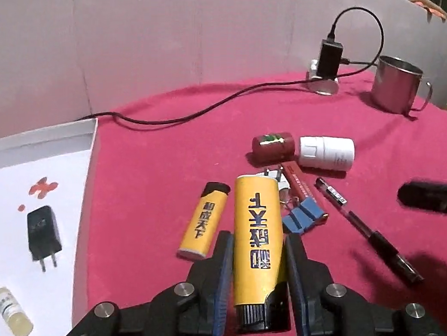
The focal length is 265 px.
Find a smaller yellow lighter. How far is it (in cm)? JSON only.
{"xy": [203, 219], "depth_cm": 20.9}
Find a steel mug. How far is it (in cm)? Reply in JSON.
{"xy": [395, 86], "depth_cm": 40.4}
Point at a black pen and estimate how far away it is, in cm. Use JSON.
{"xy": [368, 236], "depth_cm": 22.2}
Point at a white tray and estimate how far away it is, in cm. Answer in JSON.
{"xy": [88, 197], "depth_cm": 19.9}
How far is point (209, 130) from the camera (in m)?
0.333
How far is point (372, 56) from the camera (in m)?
0.654
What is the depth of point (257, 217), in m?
0.121
